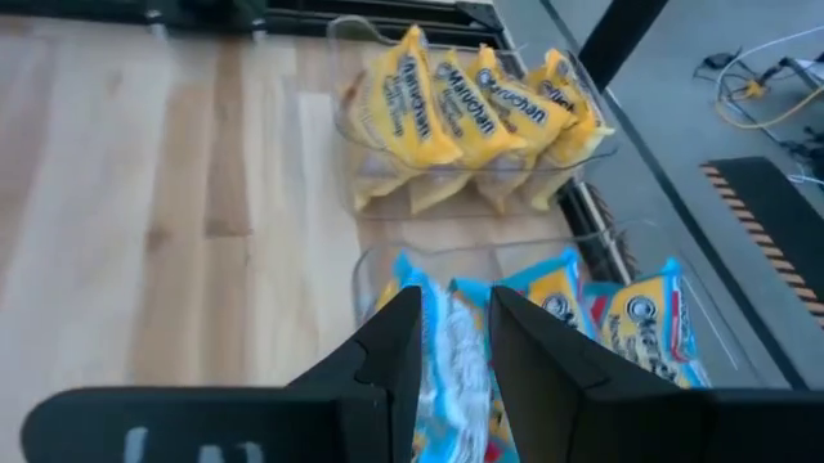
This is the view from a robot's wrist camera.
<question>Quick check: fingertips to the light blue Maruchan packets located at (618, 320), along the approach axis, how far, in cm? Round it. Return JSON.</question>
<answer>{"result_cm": 17}</answer>
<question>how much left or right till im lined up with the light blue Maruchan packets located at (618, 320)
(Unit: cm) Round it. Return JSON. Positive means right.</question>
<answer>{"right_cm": 14}</answer>
